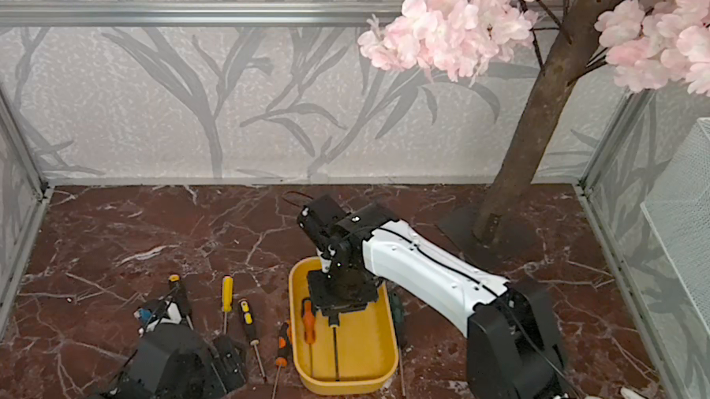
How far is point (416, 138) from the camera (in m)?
1.195
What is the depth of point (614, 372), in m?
0.953
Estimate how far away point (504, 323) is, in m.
0.627
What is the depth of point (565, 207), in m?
1.201
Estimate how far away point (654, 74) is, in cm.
63.4
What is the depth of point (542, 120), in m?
0.910
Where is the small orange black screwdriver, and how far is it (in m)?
(284, 332), 0.982 m
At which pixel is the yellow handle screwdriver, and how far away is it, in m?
(227, 287), 1.045 m
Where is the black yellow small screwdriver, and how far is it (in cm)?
(248, 315), 100.2 cm
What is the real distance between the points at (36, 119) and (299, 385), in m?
0.724
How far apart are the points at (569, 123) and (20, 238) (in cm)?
114.2
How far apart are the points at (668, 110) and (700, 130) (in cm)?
29.9
